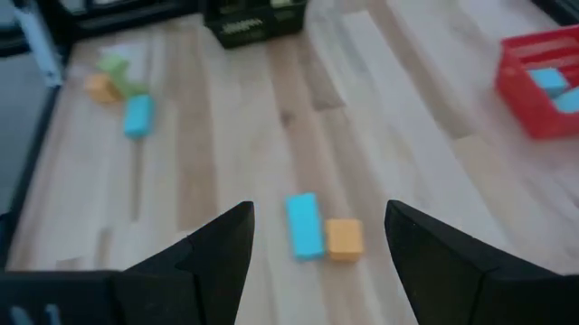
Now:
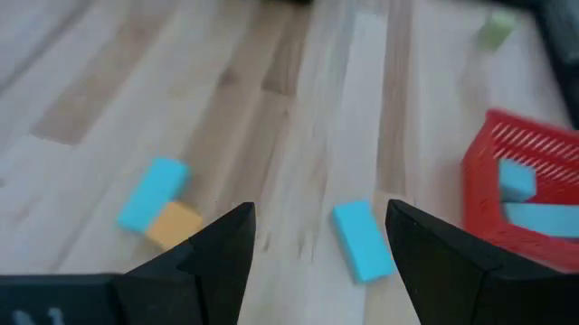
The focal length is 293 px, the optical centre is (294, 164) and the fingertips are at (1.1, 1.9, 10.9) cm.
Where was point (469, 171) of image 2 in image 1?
[506, 90]
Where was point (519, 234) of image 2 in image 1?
[577, 117]
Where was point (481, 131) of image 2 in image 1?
[502, 58]
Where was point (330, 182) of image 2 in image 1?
[416, 155]
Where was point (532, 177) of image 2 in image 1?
[558, 73]
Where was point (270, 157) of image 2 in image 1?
[360, 157]
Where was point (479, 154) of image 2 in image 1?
[511, 74]
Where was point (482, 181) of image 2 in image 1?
[524, 92]
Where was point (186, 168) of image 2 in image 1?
[314, 194]
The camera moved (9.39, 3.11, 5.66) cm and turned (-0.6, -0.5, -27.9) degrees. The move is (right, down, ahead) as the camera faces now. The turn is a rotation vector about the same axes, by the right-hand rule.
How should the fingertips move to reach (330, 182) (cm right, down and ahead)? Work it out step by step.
Match in image 1: (416, 155)
Lens distortion: small
Corrected for the turn = (416, 155) rotated by (0.6, 0.5, 27.9) degrees = (410, 211)
Disparity in x = 410 − 330 = 80 px
Pixels from centre = 410 − 294 = 116 px
Depth = (focal length × move right − pixels from centre × move ahead) ÷ disparity = (293 × 9.39 − 116 × 5.66) ÷ 80 = (2751.27 − 656.56) ÷ 80 = 2094.71 ÷ 80 = 26.2 cm
Right of the camera = (x − centre x) × depth ÷ focal length = (330 − 294) × 26.2 ÷ 293 = 3.2 cm
Down from the camera = (y − centre y) × depth ÷ focal length = (182 − 164) × 26.2 ÷ 293 = 1.6 cm
From the fingertips = (right, down, depth) − fingertips = (3.2, 1.6, 26.2) − (1.1, 1.9, 10.9) = (2.1, -0.3, 15.3) cm
If I closed now, would that point be between the fingertips? no
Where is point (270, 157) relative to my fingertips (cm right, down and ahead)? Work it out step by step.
Match in image 1: (360, 157)
Lens distortion: small
Corrected for the turn = (360, 157) rotated by (0.6, 0.5, 27.9) degrees = (359, 186)
Disparity in x = 359 − 270 = 89 px
Pixels from centre = 359 − 294 = 65 px
Depth = (focal length × move right − pixels from centre × move ahead) ÷ disparity = (293 × 9.39 − 65 × 5.66) ÷ 89 = (2751.27 − 367.9) ÷ 89 = 2383.37 ÷ 89 = 26.8 cm
Right of the camera = (x − centre x) × depth ÷ focal length = (270 − 294) × 26.8 ÷ 293 = -2.2 cm
Down from the camera = (y − centre y) × depth ÷ focal length = (157 − 164) × 26.8 ÷ 293 = -0.6 cm
From the fingertips = (right, down, depth) − fingertips = (-2.2, -0.6, 26.8) − (1.1, 1.9, 10.9) = (-3.3, -2.5, 15.9) cm
If I closed now, would that point be between the fingertips? no
